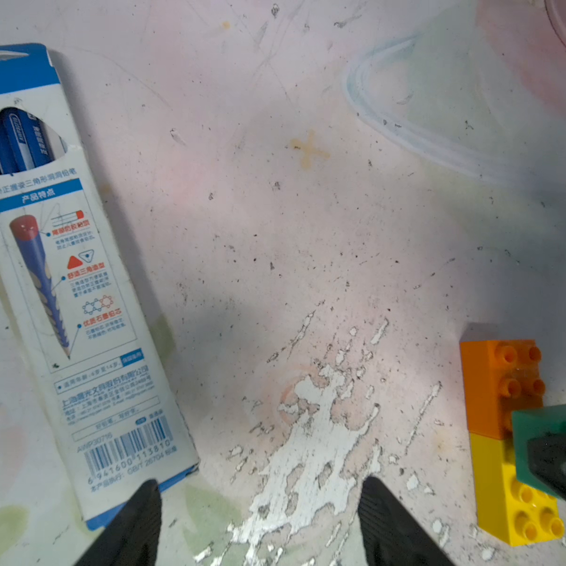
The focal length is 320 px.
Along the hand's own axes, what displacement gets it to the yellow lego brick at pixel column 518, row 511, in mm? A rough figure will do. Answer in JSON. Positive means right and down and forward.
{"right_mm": 129, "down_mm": 72, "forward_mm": 35}
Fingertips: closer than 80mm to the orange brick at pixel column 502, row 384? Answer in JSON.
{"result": false}
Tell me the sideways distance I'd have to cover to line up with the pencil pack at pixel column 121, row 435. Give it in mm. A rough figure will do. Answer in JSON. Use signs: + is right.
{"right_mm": -57}
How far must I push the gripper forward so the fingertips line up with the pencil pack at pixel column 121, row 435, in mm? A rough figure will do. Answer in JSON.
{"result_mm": 32}
